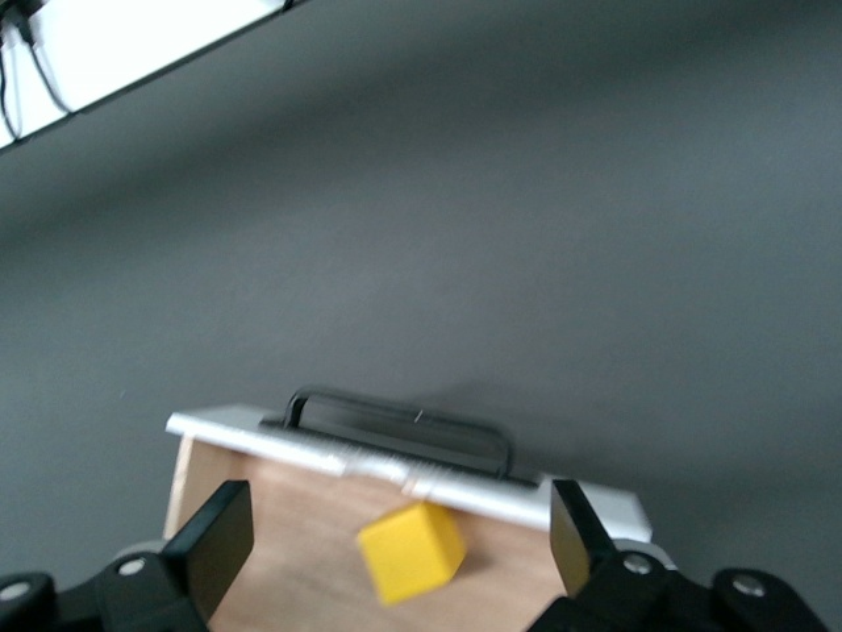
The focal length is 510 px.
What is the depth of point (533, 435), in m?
0.46
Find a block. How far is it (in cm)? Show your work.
Position in the image: (413, 553)
Edge pixels: (367, 568), (461, 531)
Span in the image = sqrt((461 - 367)**2 + (568 - 531)**2) = 101 px
Actual span ~ 6.9 cm
Depth = focal length * actual span / span in the image = 510 * 6.9 / 101 = 34.8 cm
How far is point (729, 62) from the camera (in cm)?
41.5
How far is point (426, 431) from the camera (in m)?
0.48
